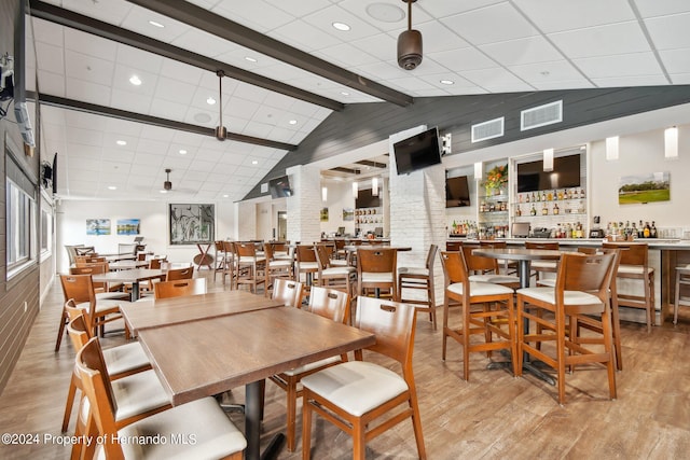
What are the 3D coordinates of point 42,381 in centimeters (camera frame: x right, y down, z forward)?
(-250, 126, 277)

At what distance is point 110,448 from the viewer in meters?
0.97

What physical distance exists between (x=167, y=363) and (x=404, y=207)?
488 cm

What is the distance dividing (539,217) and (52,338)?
342 inches

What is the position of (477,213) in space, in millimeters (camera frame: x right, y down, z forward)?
(3334, -408, 8461)

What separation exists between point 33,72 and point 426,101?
5523 mm

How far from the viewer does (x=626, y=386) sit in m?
2.52

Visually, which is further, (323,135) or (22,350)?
(323,135)

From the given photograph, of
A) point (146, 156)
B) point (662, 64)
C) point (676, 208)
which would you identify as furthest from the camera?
point (146, 156)

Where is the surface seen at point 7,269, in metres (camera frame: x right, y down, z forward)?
(-3.05, 0.36, 3.02)

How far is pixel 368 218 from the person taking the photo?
36.9ft

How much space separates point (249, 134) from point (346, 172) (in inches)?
155

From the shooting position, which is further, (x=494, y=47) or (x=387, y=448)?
(x=494, y=47)

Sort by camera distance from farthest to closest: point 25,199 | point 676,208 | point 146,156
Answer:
point 146,156
point 676,208
point 25,199

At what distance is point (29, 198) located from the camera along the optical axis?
4.79 meters

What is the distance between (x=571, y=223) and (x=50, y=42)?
9532 mm

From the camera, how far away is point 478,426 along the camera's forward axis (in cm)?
204

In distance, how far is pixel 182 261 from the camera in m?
13.1

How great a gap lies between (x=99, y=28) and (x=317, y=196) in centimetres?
532

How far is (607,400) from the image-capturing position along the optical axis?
231cm

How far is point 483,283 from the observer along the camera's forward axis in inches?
119

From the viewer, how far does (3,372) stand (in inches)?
103

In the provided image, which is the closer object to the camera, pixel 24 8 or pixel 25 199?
pixel 24 8
